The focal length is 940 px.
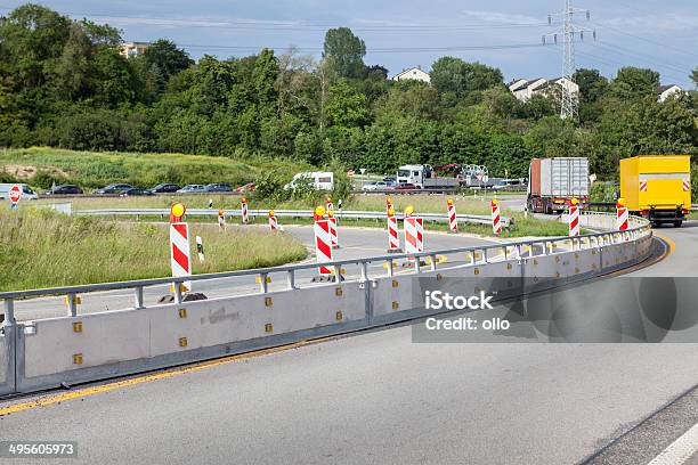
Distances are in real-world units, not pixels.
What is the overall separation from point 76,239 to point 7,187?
149 ft

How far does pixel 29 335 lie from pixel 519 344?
5.87 m

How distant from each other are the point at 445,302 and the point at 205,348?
535 cm

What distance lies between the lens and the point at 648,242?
1129 inches

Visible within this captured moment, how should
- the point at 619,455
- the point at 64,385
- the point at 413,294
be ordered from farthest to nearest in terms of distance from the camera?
the point at 413,294 → the point at 64,385 → the point at 619,455

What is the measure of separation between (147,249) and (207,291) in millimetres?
6053

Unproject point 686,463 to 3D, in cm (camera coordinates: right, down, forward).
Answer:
(229, 157, 636)

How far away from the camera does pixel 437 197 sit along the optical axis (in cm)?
6494

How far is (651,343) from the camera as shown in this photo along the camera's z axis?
1163cm

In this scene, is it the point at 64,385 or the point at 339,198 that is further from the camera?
the point at 339,198

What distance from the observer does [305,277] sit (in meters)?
21.9

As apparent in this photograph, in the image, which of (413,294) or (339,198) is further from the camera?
(339,198)

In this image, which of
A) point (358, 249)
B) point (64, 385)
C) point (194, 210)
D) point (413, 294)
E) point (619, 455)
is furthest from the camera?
point (194, 210)

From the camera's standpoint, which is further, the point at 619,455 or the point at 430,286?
the point at 430,286

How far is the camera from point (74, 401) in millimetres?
8445

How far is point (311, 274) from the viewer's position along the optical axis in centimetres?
2300

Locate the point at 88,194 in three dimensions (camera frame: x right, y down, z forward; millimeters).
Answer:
(-19805, -2904, 71062)

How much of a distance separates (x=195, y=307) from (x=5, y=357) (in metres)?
2.48

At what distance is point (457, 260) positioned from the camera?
26.0 m

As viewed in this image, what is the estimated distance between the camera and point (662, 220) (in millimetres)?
44531

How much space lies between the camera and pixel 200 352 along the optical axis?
10461 millimetres

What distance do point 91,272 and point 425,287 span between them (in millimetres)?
9836

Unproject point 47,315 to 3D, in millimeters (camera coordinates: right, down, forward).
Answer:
(-4920, 1348, 15250)
